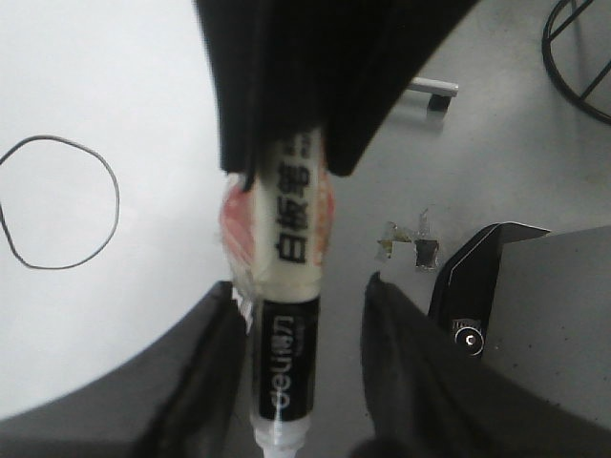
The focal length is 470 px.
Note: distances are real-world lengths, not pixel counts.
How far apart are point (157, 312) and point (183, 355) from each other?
26.8 cm

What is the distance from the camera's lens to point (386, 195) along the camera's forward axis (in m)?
1.147

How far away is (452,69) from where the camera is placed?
1285mm

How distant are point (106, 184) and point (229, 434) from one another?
20.7 cm

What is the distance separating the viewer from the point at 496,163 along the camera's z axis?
3.804 feet

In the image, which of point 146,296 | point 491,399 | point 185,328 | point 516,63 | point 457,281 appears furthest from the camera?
point 516,63

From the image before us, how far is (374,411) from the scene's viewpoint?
10.5 cm

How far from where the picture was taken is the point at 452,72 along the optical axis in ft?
4.203

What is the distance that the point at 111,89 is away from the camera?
0.312 meters

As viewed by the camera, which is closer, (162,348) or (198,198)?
(162,348)

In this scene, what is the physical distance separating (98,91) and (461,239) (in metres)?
0.930

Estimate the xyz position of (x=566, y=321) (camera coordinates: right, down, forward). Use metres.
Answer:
(0.337, 0.147, 0.612)

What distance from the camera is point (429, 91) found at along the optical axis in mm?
1213

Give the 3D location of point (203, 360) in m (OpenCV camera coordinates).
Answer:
(-0.018, 0.026, 0.081)

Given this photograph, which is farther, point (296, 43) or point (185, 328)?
point (185, 328)

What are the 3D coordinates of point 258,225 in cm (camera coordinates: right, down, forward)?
(-1.0, 0.4, 9.8)

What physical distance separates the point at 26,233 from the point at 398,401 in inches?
10.46

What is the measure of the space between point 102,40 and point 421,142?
996mm

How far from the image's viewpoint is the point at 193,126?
34.8cm

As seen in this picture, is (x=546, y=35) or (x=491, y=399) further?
(x=546, y=35)

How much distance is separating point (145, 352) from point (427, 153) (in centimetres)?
116.9

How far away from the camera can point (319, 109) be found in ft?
0.276

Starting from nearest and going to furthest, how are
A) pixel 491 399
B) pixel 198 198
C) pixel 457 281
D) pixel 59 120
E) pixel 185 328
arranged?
pixel 491 399 → pixel 185 328 → pixel 59 120 → pixel 198 198 → pixel 457 281
